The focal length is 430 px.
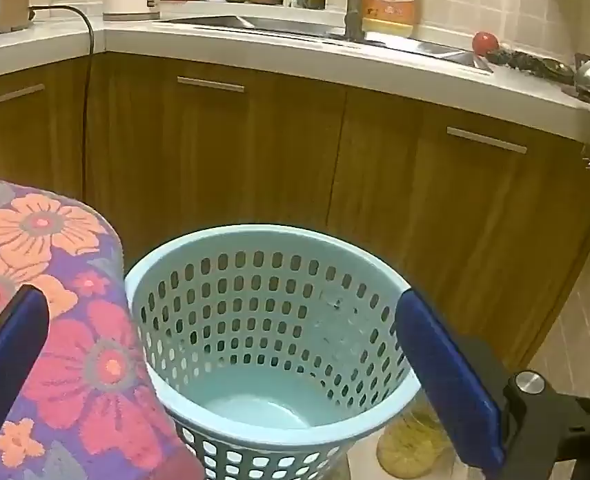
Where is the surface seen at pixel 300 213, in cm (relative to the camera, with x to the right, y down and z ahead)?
(1.1, -5.1, 81.4)

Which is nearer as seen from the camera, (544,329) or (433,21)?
(544,329)

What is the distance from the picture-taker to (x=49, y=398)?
0.615ft

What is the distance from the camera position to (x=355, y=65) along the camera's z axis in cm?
63.0

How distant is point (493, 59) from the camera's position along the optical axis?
0.85 meters

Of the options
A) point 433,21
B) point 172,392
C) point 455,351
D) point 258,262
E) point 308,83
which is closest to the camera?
point 455,351

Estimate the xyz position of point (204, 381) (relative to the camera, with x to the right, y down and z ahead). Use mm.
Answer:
(-104, 175, 493)

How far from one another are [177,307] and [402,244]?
472 mm

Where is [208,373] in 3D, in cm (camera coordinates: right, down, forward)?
(-10.1, 16.7, 50.1)

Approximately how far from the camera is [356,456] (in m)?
0.90

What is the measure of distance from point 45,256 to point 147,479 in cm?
19.0

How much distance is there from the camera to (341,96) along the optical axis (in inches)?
26.54

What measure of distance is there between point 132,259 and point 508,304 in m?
0.89

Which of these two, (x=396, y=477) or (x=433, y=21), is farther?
(x=433, y=21)

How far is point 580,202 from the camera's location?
24.39 inches

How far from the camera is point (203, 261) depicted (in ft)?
1.45

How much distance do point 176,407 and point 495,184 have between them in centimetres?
61.2

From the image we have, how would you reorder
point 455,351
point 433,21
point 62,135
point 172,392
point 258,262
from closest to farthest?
point 455,351 < point 172,392 < point 258,262 < point 62,135 < point 433,21

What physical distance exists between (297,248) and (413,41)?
2.742 ft

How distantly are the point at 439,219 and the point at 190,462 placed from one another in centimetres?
62.8

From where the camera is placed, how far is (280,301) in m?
0.50

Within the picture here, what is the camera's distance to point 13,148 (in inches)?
25.15

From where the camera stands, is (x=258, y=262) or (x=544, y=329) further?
(x=544, y=329)
